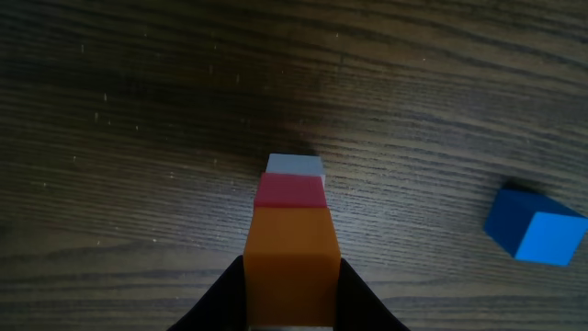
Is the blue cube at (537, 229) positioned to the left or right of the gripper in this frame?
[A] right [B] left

[A]

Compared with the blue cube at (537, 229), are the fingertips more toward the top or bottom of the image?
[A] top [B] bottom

[B]

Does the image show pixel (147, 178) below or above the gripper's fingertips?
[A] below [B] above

[B]

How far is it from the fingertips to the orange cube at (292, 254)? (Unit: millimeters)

19 mm

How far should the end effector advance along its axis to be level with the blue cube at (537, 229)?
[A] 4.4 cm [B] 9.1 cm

[A]

